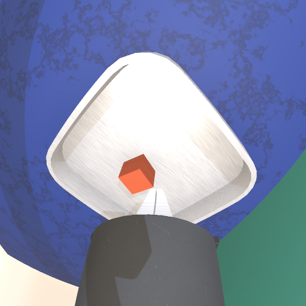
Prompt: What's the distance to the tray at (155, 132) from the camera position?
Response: I'd say 196 mm.

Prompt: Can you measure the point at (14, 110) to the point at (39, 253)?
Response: Around 533 mm.

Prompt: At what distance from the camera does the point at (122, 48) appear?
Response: Somewhere near 154 mm.

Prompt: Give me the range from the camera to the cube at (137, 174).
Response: Looks like 193 mm.

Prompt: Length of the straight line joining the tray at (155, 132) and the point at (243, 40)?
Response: About 132 mm apart.

